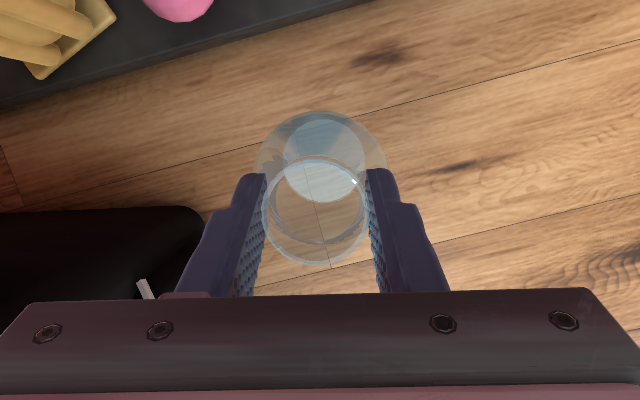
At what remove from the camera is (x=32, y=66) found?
0.451 meters

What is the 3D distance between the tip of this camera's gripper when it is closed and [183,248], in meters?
0.319

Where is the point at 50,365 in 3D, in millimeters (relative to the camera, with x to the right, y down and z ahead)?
(-45, 27, 66)

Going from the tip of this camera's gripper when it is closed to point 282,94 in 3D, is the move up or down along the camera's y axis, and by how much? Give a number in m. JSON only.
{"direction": "up", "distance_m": 0.130}

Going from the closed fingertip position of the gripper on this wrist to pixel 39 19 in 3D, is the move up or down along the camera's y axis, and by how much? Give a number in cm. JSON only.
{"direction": "up", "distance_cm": 16.3}

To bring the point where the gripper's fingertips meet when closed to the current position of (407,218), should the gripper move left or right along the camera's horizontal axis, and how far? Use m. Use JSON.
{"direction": "right", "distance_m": 0.029}

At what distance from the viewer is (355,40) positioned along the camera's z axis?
48.6cm

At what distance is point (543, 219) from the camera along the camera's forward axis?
521mm

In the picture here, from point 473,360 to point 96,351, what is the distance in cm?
6.3

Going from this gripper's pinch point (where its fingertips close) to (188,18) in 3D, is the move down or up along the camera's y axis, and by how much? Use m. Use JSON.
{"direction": "up", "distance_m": 0.184}

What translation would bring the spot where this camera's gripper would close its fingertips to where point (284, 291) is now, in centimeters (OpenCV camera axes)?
(-4.8, 13.1, 38.5)

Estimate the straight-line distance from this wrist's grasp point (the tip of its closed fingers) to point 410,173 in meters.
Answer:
0.372

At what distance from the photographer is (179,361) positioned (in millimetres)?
65

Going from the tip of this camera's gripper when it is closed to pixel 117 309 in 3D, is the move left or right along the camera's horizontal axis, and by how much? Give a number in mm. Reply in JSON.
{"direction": "left", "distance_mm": 38}

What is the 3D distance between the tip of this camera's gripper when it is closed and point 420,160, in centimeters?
37.4

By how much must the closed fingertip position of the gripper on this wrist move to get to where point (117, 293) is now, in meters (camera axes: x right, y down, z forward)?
(-0.158, 0.077, 0.147)

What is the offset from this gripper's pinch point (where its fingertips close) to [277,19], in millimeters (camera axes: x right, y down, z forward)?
(-47, -202, 284)

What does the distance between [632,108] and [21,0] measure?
0.665 meters

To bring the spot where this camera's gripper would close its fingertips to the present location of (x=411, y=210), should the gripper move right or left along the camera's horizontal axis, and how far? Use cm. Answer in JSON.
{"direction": "right", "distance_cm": 3.1}
